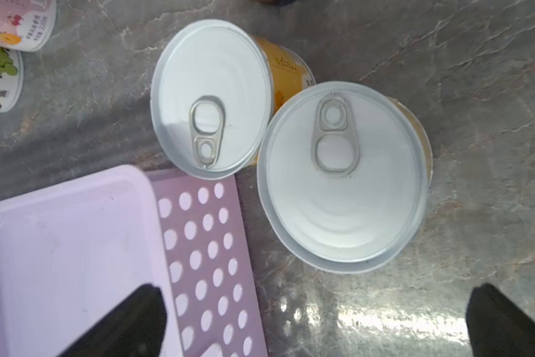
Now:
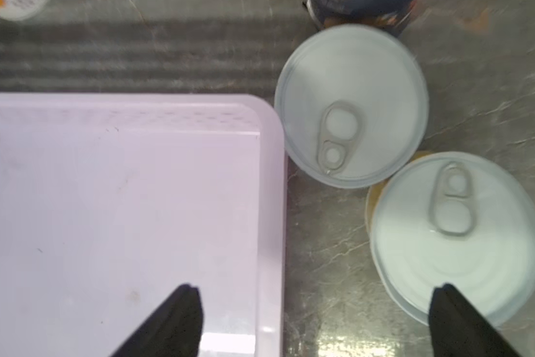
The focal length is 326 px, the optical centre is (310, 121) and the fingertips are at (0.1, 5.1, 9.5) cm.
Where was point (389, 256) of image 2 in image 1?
[286, 213]
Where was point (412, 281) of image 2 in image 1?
[313, 232]
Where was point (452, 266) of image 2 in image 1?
[344, 205]
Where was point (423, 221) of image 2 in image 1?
[308, 164]
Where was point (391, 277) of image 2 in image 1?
[293, 234]
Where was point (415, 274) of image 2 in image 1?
[314, 223]
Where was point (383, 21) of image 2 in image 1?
out of view
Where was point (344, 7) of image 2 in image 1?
out of view
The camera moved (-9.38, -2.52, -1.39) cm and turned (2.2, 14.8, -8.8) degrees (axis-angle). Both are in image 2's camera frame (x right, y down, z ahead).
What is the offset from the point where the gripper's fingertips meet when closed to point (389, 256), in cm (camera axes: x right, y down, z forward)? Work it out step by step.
Same point in image 1: (286, 213)
Lens distortion: small
Without the rotation = (286, 213) rotated by (-2.2, -14.8, 8.8) degrees = (181, 221)
Disparity in x = 181 - 389 = -208 px
Pixels from centre = 181 - 310 = -129 px
Depth = (focal length * move right - pixels from centre * move ahead) / disparity = (326 * (-9.38) - (-129) * (-1.39)) / (-208) = (-3057.88 - 179.31) / (-208) = -3237.19 / (-208) = 15.6 cm
Right of the camera ≈ 3.8 cm
Down from the camera ≈ 6.0 cm
Offset = (right, down, depth) - fingertips = (3.8, 6.0, 15.6) - (0.1, 5.1, 9.5) = (3.7, 0.9, 6.1) cm
Would closing now pinch that exact spot? no
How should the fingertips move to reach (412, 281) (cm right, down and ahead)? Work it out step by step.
Same point in image 1: (313, 232)
Lens distortion: small
Without the rotation = (313, 232) rotated by (-2.2, -14.8, 8.8) degrees = (208, 243)
Disparity in x = 208 - 412 = -204 px
Pixels from centre = 208 - 310 = -102 px
Depth = (focal length * move right - pixels from centre * move ahead) / disparity = (326 * (-9.38) - (-102) * (-1.39)) / (-204) = (-3057.88 - 141.78) / (-204) = -3199.66 / (-204) = 15.7 cm
Right of the camera ≈ 4.9 cm
Down from the camera ≈ 7.2 cm
Offset = (right, down, depth) - fingertips = (4.9, 7.2, 15.7) - (0.1, 5.1, 9.5) = (4.8, 2.1, 6.2) cm
Would closing now pinch that exact spot? no
